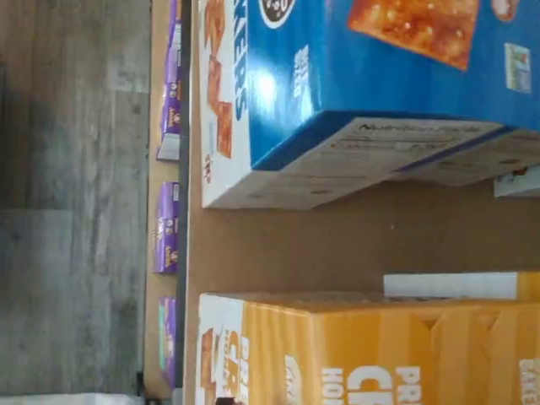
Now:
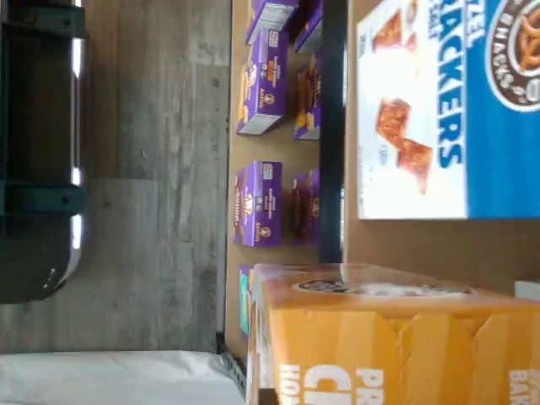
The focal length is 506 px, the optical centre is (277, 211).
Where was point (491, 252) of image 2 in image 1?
[355, 244]
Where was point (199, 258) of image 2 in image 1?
[118, 292]
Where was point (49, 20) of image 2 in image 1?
out of view
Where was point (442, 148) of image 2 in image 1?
[237, 98]
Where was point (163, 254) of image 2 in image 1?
[77, 289]
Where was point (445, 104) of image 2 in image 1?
[237, 49]
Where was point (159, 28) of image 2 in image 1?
[76, 55]
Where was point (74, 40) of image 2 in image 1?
out of view
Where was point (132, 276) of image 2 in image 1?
[43, 313]
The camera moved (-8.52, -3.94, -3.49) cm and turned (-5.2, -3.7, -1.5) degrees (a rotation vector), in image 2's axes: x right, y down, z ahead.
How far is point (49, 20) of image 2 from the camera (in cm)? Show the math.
In image 1: out of view, so can't triangulate
Depth by eye ~ 66.5 cm
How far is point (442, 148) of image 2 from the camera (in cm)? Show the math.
In image 1: (237, 98)
Lens distortion: small
Corrected for the turn = (237, 98) rotated by (5.2, 3.7, 1.5) degrees = (273, 48)
Shift in x = 273 - 442 = -169 px
Pixels from centre = 273 - 277 = -4 px
Depth = (focal length * move right - pixels from centre * move ahead) / shift = (506 * (-8.52) - (-4) * (-3.49)) / (-169) = (-4311.12 - 13.96) / (-169) = -4325.08 / (-169) = 25.6 cm
